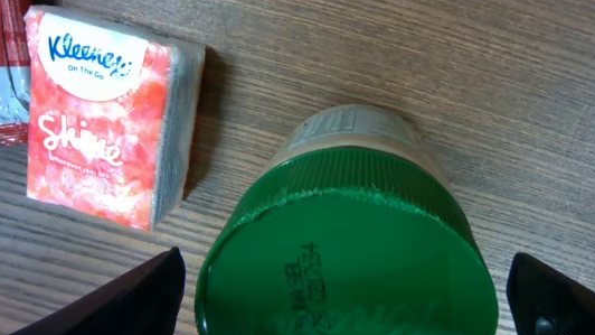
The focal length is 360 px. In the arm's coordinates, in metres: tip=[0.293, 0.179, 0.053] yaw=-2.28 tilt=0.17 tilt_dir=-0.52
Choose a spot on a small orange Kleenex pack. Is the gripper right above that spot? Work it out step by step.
Small orange Kleenex pack: at (104, 117)
Spot straight below the gripper: (344, 270)
Offset right in the picture ≈ -0.086 m
Offset up in the picture ≈ 0.033 m
Picture right, in the arm's axes = (cos(yaw), sin(yaw)) = (cos(-2.28), sin(-2.28)) = (-0.651, -0.759)
Picture up, in the arm's axes = (-sin(yaw), cos(yaw)) = (0.759, -0.651)
Move = offset right · picture right + offset up · picture up = -0.086 · (-0.651, -0.759) + 0.033 · (0.759, -0.651) = (0.081, 0.044) m
Goal = tip + move = (0.293, 0.179) + (0.081, 0.044) = (0.374, 0.223) m
Distance to move = √(0.081² + 0.044²) = 0.092 m
Lined up (within 0.02 m)? 0.092 ≥ 0.02, so no
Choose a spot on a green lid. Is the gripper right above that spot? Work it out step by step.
Green lid: at (343, 266)
Spot straight below the gripper: (344, 270)
Offset right in the picture ≈ 0.001 m
Offset up in the picture ≈ 0.014 m
Picture right, in the arm's axes = (cos(yaw), sin(yaw)) = (cos(-2.28), sin(-2.28)) = (-0.651, -0.759)
Picture up, in the arm's axes = (-sin(yaw), cos(yaw)) = (0.759, -0.651)
Move = offset right · picture right + offset up · picture up = 0.001 · (-0.651, -0.759) + 0.014 · (0.759, -0.651) = (0.010, -0.010) m
Goal = tip + move = (0.293, 0.179) + (0.010, -0.010) = (0.303, 0.169) m
Distance to move = √(0.010² + (-0.010)²) = 0.014 m
Lined up (within 0.02 m)? 0.014 < 0.02, so yes
